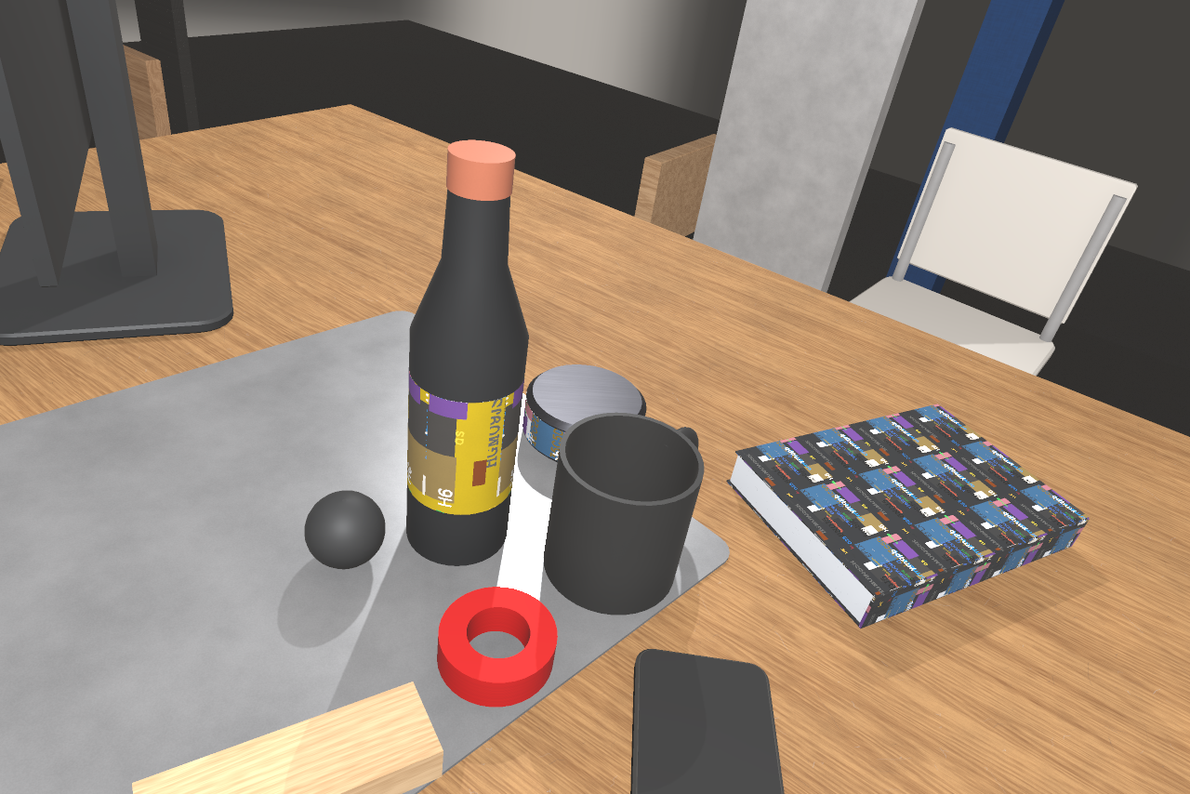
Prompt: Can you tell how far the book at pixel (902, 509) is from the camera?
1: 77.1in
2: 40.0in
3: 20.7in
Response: 3

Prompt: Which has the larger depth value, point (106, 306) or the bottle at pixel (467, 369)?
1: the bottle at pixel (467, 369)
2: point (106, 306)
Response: 2

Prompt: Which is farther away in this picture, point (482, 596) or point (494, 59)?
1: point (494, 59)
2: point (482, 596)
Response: 1

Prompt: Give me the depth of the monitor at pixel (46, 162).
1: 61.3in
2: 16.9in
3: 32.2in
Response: 2

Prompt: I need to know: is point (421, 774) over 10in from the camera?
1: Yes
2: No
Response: 1

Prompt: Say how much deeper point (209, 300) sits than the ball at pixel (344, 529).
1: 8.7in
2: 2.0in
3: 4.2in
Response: 1

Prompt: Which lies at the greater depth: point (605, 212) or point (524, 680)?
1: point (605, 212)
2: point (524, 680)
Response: 1

